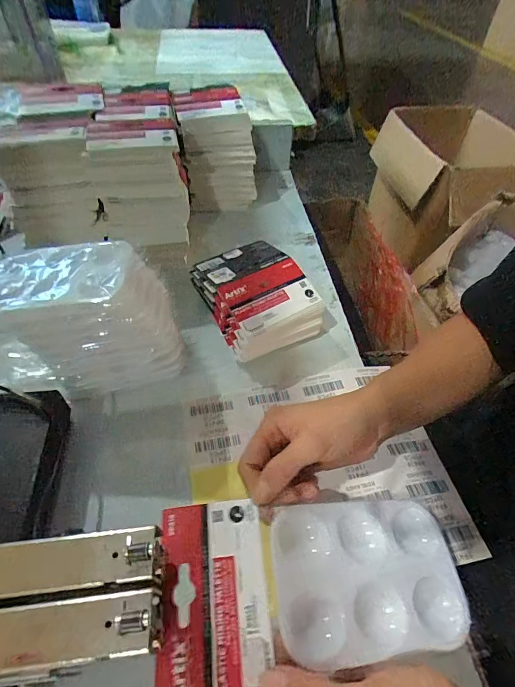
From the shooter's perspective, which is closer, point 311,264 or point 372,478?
point 372,478

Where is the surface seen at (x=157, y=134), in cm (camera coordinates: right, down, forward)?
(-11.9, -24.7, 44.7)

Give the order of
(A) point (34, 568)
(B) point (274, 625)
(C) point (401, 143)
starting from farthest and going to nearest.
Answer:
(C) point (401, 143), (B) point (274, 625), (A) point (34, 568)

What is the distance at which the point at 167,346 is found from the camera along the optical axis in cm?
36.7

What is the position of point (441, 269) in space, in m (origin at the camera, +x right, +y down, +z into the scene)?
(0.323, -0.130, 0.666)

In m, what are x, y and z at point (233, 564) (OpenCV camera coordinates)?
(-0.015, 0.137, 0.235)

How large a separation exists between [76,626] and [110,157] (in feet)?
1.446

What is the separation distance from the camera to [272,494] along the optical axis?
253 millimetres

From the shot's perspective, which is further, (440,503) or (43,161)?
(43,161)

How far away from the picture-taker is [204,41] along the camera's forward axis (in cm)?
100.3

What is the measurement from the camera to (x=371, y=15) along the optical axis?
2.038 m

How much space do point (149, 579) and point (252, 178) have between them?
559 mm

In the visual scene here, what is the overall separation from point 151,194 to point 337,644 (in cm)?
45.7

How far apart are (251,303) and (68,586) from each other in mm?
286

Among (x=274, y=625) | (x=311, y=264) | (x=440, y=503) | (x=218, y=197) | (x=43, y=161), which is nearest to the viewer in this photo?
(x=274, y=625)

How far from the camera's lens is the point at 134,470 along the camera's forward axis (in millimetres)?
345

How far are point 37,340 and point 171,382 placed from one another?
129mm

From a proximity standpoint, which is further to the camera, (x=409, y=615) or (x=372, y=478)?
(x=372, y=478)

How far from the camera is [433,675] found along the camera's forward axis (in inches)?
7.48

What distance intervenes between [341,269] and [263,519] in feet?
2.560

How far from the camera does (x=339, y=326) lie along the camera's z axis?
46.6 centimetres

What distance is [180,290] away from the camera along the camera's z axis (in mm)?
513

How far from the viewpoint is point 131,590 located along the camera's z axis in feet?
0.616
